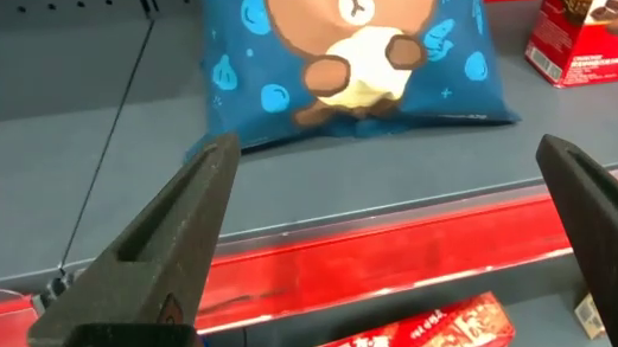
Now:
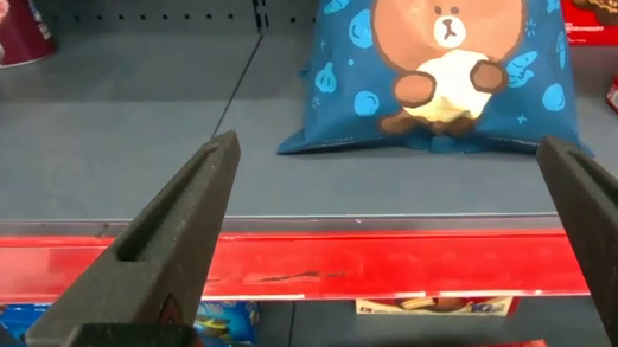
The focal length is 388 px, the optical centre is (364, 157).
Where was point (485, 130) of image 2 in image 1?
[410, 110]
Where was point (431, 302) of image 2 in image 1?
hidden
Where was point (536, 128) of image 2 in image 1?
[462, 100]
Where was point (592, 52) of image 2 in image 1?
[506, 7]
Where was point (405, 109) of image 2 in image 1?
[319, 99]
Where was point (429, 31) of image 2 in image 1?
[334, 7]
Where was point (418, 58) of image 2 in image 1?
[325, 40]
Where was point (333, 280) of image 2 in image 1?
[270, 299]
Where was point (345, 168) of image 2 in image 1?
[265, 171]
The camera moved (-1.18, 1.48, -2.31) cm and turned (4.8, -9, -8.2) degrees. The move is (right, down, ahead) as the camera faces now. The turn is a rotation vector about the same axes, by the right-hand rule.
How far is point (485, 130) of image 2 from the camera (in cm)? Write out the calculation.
Match in image 1: (410, 110)
Lens distortion: small
With the camera's turn undone = (410, 110) rotated by (-4.8, 9, 8.2) degrees = (477, 153)
Shift in y = 153 - 130 = 23 px
Pixels from centre = 153 - 157 = -4 px
Depth = (focal length * move down - pixels from centre * move ahead) / shift = (388 * 1.48 - (-4) * (-2.31)) / 23 = (574.24 - 9.24) / 23 = 565 / 23 = 24.6 cm
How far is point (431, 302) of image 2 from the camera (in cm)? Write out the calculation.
Match in image 1: hidden, so can't triangulate
Depth by eye ≈ 62.3 cm
